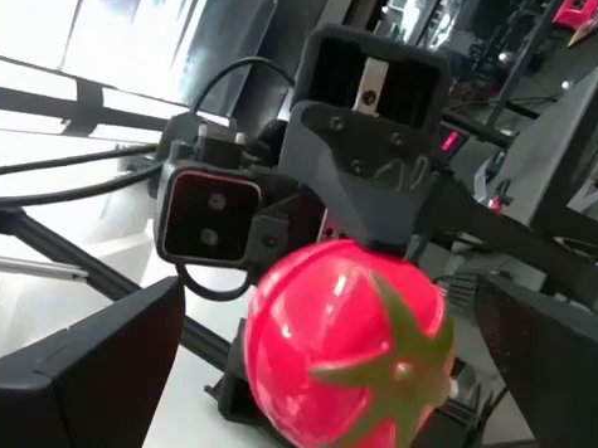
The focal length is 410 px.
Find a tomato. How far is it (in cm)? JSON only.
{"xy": [345, 341], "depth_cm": 8.6}
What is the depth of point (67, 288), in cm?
284.8
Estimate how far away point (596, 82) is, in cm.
96.4
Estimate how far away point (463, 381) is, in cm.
322.6
